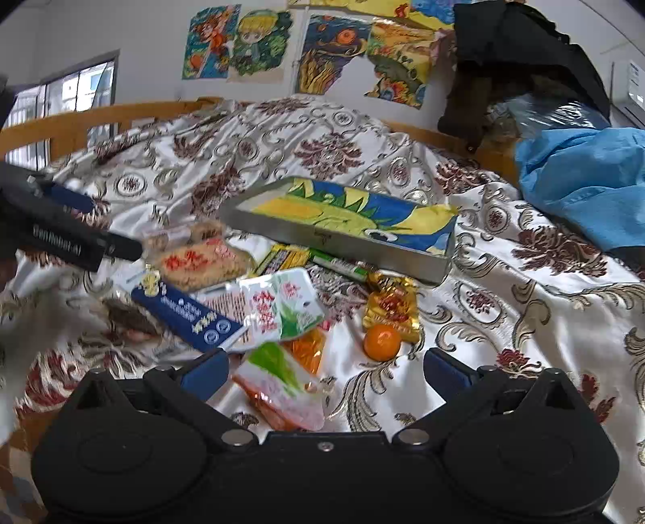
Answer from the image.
width across the small orange near [381, 342] (cm) ... 3
sensor-to-bedspread near [529, 297] distance (cm) ... 29
